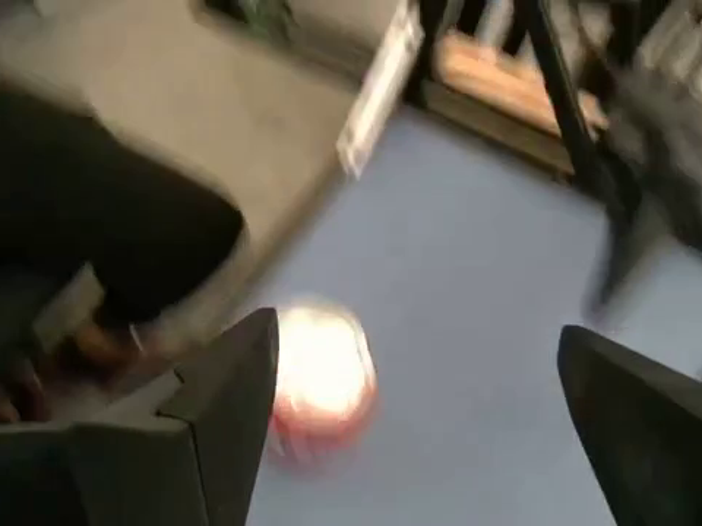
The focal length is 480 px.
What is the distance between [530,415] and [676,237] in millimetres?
219

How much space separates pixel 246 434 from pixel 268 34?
1.939ft

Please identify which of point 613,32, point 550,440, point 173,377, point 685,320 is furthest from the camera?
point 613,32

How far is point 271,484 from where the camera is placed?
0.331m

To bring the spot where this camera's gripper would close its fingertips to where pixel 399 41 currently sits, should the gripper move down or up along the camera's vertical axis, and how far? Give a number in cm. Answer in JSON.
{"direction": "up", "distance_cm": 25.0}

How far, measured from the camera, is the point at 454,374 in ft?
1.302

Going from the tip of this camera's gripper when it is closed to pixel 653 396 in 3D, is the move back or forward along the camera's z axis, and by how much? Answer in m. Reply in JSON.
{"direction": "back", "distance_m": 0.033}

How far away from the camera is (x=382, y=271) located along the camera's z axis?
1.454 feet

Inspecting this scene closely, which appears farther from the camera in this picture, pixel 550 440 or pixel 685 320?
pixel 685 320

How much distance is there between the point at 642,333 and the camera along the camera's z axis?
442 mm

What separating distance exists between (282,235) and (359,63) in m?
0.249

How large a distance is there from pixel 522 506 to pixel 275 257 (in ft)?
0.935

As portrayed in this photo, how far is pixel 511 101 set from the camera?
0.576 metres

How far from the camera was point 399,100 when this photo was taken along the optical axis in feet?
1.960

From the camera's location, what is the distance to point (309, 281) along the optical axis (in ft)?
1.396

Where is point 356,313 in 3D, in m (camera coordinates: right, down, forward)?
(0.005, 0.044, 0.413)

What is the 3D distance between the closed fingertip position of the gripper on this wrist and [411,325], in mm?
312

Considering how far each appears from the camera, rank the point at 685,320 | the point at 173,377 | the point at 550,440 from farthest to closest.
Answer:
the point at 685,320
the point at 550,440
the point at 173,377

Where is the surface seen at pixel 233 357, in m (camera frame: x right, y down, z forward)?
(-0.019, 0.015, 0.079)

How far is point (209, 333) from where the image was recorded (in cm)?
38.0

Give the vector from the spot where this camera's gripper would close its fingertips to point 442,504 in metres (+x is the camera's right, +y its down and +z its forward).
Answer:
(0.047, 0.157, 0.230)

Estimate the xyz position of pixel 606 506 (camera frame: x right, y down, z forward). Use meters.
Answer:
(0.198, 0.189, 0.348)

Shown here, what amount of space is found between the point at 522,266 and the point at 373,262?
0.513 feet

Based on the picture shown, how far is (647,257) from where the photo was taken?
0.725 feet

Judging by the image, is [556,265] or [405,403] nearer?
[405,403]

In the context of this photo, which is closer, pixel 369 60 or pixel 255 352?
pixel 255 352

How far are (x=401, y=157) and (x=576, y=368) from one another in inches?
18.40
